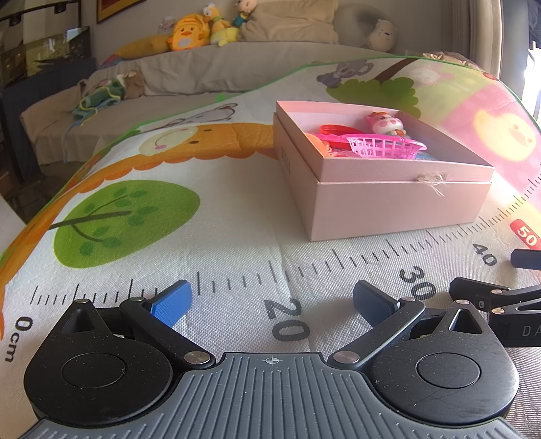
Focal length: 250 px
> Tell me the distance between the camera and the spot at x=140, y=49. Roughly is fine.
approx. 46 in
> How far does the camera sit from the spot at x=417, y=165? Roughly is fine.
approx. 6 in
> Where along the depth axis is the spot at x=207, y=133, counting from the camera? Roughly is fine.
approx. 16 in
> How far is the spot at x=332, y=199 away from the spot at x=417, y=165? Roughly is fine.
approx. 3 in
